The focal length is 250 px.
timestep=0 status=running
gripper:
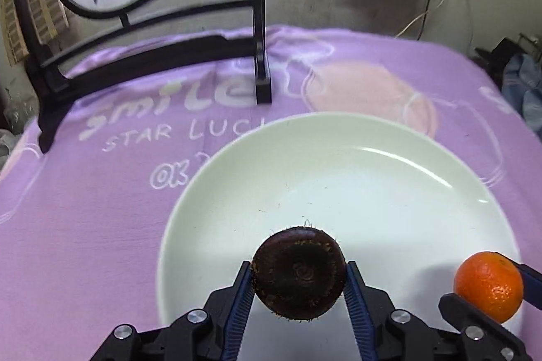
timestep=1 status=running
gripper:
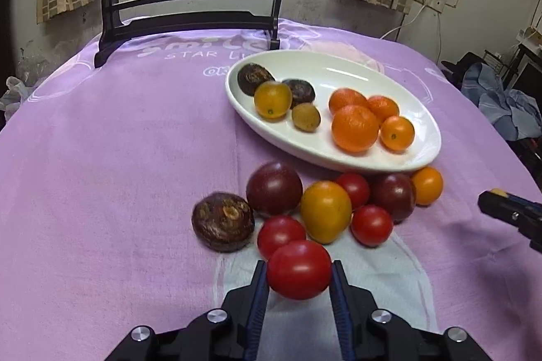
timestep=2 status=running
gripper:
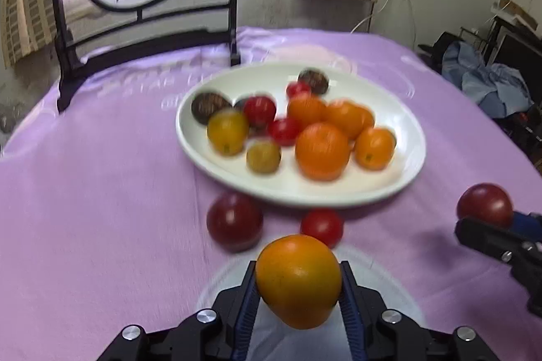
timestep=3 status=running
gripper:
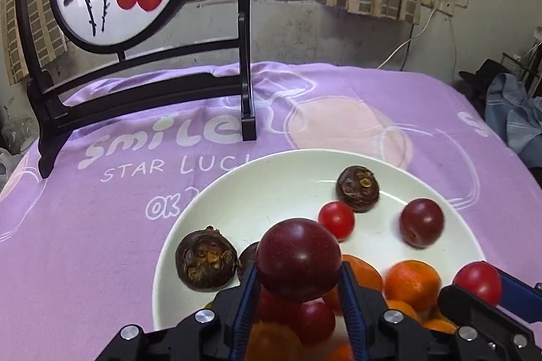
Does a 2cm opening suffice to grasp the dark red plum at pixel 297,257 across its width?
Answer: No
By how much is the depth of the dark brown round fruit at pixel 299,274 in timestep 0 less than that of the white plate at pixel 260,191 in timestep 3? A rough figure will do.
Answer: 11cm
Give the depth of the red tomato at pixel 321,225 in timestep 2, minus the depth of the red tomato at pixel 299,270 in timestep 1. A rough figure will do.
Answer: 6cm
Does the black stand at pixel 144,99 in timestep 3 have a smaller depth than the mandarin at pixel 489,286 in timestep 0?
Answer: No
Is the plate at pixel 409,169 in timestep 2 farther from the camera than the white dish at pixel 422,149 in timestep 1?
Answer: No
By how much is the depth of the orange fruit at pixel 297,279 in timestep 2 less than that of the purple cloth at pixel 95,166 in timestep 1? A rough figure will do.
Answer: 9cm
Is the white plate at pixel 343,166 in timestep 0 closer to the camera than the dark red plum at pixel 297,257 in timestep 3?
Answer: No
